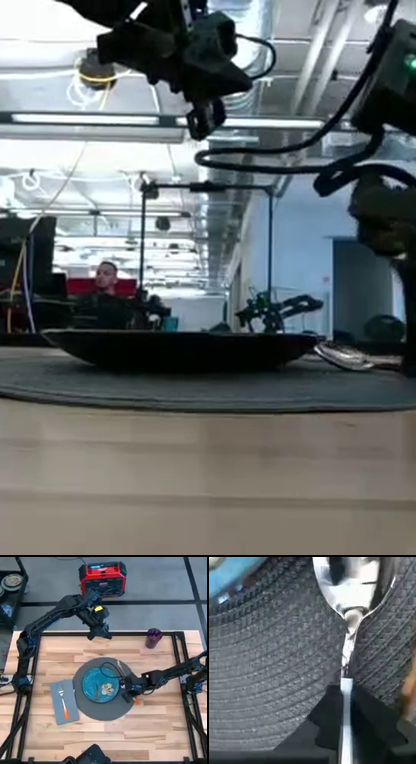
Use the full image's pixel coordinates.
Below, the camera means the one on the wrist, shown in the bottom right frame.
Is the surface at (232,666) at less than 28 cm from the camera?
Yep.
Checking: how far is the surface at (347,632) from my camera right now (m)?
~0.105 m.
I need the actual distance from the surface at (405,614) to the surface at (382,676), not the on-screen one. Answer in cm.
~2.7 cm.
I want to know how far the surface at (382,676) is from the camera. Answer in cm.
~10.4 cm.
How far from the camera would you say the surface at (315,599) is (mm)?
~110 mm.
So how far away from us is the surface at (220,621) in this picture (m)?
~0.127 m.
